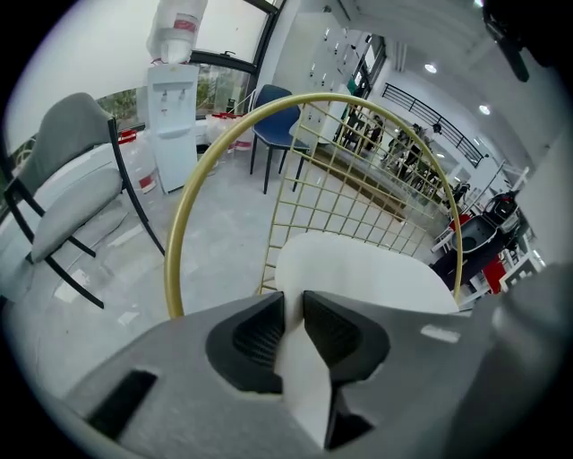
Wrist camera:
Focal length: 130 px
How far back from the lens is the spot at pixel [230, 264]? (in mm) 634
Is the spot at pixel [251, 217] out past 600mm from the camera? yep
the spot at pixel [256, 265] further than 1200mm from cam nope
